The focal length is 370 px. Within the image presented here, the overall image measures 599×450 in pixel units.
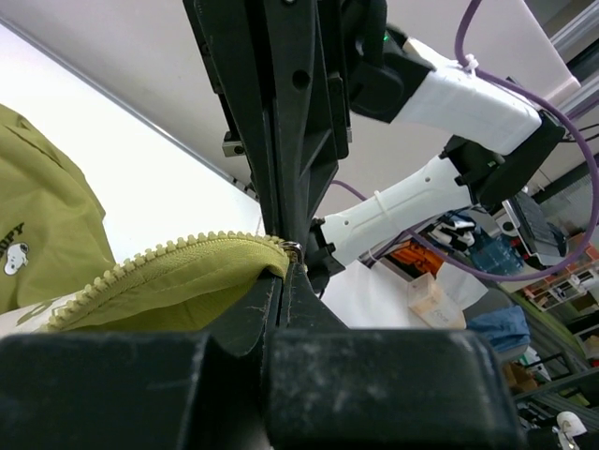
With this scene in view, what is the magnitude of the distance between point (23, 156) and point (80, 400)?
0.476 meters

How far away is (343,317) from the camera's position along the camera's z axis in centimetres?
71.8

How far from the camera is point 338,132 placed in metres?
0.212

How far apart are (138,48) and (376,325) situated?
2.327ft

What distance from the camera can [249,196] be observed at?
762 mm

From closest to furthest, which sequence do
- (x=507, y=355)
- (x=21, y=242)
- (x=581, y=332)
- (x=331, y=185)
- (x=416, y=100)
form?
(x=416, y=100) → (x=21, y=242) → (x=331, y=185) → (x=507, y=355) → (x=581, y=332)

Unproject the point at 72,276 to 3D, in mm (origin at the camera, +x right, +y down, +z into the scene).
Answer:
(-236, 52, 373)

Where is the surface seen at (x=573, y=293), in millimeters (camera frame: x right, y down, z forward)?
(3352, 847, 4502)

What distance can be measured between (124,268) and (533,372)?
3879 millimetres

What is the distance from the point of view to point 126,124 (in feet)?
2.109

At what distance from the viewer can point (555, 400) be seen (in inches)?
95.48

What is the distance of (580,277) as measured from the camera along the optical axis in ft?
14.280

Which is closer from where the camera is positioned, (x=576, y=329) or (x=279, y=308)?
(x=279, y=308)

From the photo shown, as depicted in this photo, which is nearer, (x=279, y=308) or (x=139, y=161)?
(x=279, y=308)

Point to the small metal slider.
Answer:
(292, 249)

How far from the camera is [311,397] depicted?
31 mm

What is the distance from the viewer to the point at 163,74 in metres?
0.683

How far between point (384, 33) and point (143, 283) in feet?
0.774
